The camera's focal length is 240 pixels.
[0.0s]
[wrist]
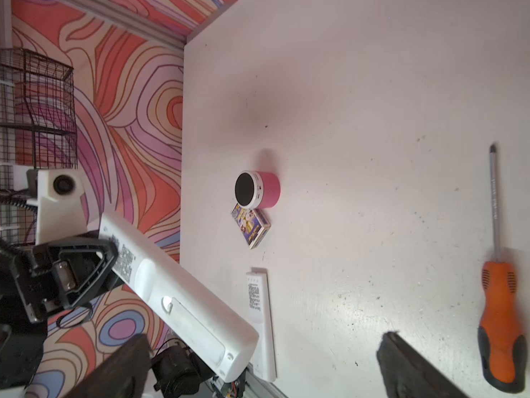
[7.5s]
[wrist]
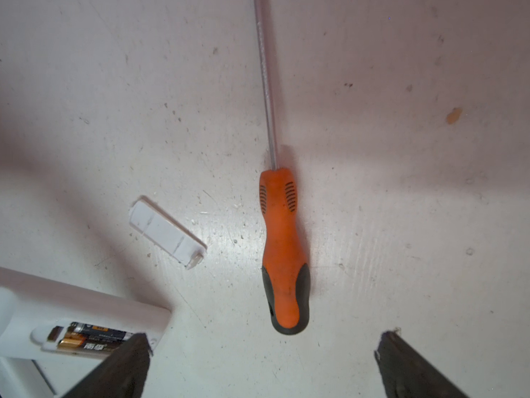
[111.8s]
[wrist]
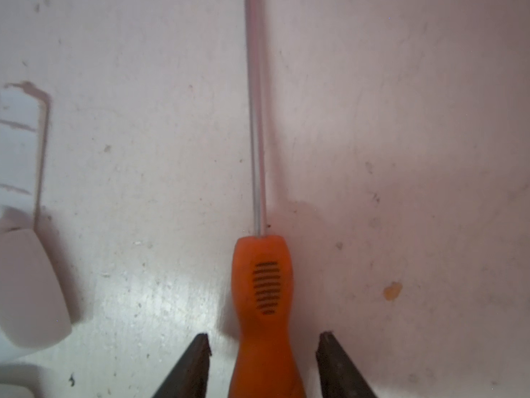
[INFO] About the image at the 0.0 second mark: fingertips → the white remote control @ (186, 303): 117 mm
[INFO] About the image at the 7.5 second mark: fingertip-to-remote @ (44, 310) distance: 145 mm
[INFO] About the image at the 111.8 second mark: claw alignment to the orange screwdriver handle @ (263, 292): right by 1 mm, up by 27 mm
